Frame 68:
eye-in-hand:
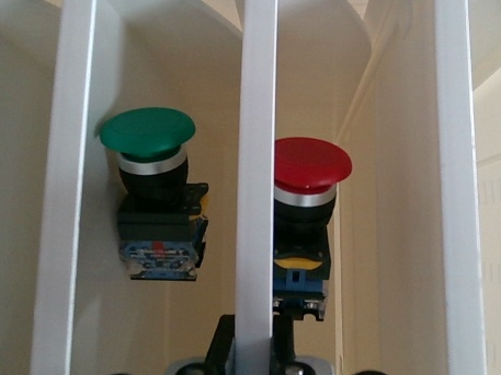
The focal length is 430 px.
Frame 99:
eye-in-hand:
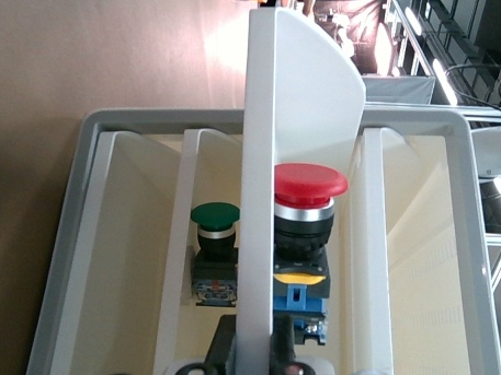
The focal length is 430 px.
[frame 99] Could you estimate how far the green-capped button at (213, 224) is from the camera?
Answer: 31.7 cm.
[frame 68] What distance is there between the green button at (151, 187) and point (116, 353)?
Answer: 7.4 cm.
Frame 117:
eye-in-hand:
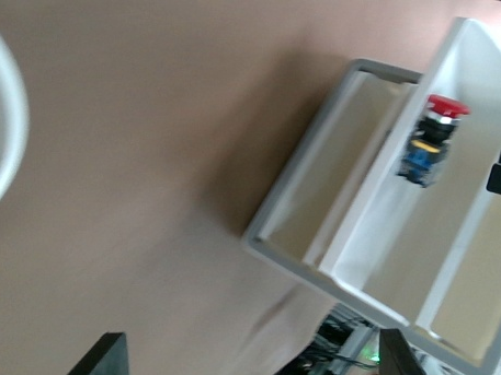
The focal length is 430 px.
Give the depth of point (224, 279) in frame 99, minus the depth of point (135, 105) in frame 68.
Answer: 12.3 cm.
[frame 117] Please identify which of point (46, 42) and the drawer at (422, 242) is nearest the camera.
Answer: Point (46, 42).
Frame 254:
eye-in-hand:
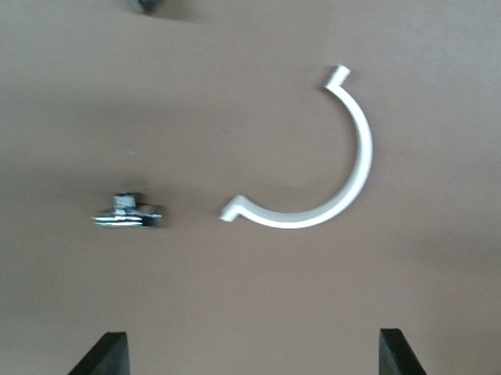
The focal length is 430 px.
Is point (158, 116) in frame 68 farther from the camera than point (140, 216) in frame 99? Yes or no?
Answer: No.
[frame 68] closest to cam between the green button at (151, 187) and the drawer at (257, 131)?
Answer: The drawer.
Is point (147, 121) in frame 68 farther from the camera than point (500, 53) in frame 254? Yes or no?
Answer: No.
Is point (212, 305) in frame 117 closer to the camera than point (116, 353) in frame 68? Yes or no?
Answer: No.
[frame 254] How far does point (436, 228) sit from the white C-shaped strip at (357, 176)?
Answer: 11.4 cm.
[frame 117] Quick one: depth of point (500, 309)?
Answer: 37.5 cm.
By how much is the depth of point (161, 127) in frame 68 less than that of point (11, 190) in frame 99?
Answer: 7.7 cm.
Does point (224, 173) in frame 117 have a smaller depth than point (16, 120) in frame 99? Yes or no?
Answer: No.
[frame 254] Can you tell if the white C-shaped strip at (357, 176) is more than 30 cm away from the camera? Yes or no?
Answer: Yes.
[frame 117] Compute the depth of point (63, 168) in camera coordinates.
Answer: 29.6 cm.
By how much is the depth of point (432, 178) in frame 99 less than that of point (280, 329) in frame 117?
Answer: 39.5 cm.
